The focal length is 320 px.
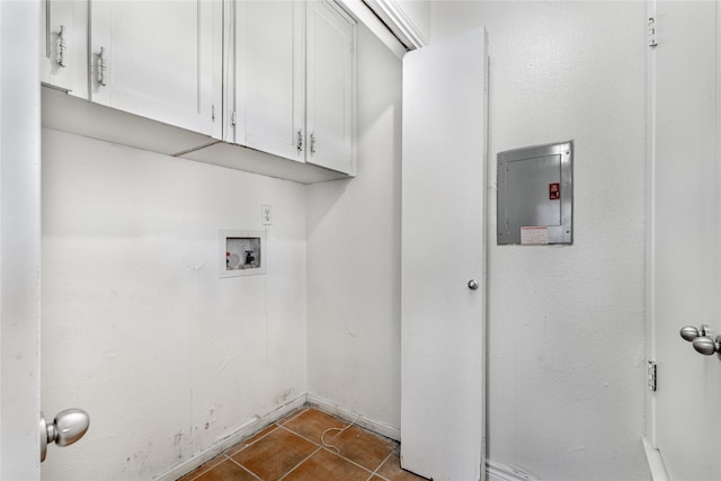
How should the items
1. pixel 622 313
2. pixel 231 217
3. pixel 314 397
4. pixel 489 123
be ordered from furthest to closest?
pixel 314 397
pixel 231 217
pixel 489 123
pixel 622 313

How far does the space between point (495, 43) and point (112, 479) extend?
270 cm

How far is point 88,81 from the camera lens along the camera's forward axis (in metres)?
1.03

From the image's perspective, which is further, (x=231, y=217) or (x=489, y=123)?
(x=231, y=217)

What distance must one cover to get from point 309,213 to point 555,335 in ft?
5.49

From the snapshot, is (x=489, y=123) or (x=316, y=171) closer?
(x=489, y=123)

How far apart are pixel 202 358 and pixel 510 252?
1699mm

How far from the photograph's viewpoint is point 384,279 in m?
2.02

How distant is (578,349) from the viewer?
54.8 inches

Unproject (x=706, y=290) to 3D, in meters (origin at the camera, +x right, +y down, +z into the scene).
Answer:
(0.87, 0.12, 0.81)

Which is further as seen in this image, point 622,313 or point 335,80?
point 335,80

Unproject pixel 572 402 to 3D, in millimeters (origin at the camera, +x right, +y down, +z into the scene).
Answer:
(923, 705, 1401)

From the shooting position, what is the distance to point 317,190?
2.32m

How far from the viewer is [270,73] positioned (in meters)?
1.59

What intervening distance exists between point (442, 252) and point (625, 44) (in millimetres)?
1119

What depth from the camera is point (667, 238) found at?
108cm

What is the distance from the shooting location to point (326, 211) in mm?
2271

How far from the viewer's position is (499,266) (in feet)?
5.15

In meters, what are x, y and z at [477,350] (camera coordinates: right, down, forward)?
(0.54, 0.51, 1.50)

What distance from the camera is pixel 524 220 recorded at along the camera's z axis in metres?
1.50

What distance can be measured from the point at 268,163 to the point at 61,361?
1.25m

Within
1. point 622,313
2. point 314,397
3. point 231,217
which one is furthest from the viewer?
point 314,397

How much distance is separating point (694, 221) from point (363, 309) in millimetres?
1603
